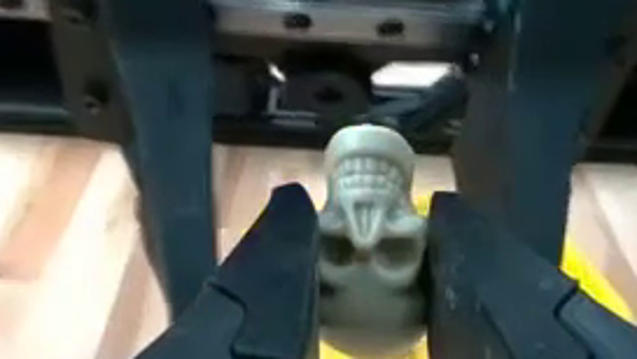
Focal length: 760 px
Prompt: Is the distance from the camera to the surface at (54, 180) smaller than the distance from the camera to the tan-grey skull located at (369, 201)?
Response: Nope.

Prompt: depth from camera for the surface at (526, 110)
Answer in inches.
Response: 5.3 inches.

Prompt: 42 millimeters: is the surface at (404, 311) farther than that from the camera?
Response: Yep.

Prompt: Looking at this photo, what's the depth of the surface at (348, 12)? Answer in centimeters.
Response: 15.6 centimeters.

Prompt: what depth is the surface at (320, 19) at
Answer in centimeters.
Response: 15.7 centimeters.

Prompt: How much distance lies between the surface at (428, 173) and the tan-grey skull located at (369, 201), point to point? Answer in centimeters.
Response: 45.7 centimeters.

